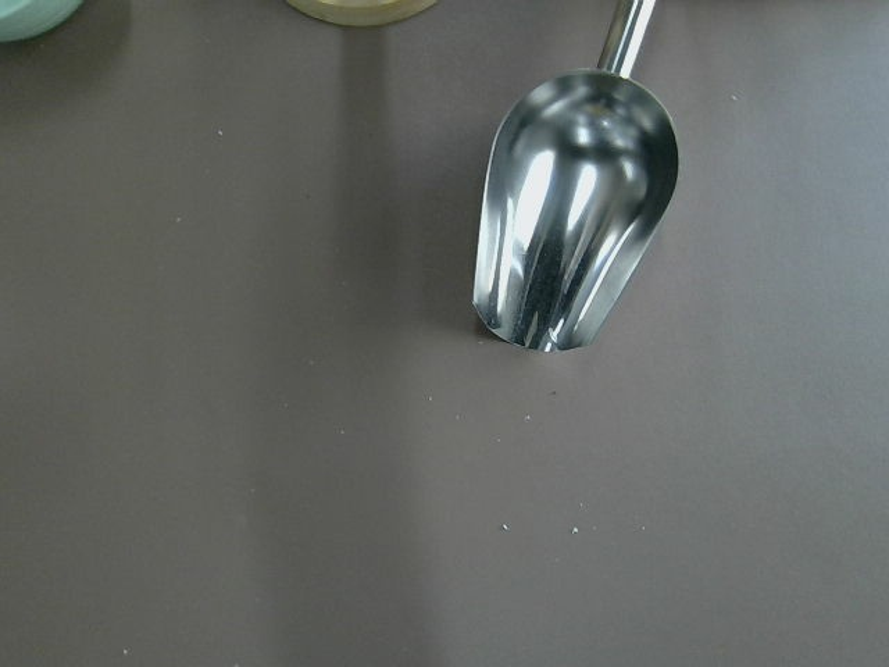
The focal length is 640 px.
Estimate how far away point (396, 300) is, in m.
0.37
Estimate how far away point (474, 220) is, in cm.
37.3
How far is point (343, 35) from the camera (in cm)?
38.3
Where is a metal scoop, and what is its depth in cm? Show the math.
Location: (585, 156)
Endpoints: (492, 154), (672, 190)
Size in the image = √((672 - 492)² + (190 - 154)²) = 184 px
Actual size ≈ 9.5 cm
Distance from the camera = focal length · actual size / size in the image = 640 · 9.5 / 184 = 33.0 cm
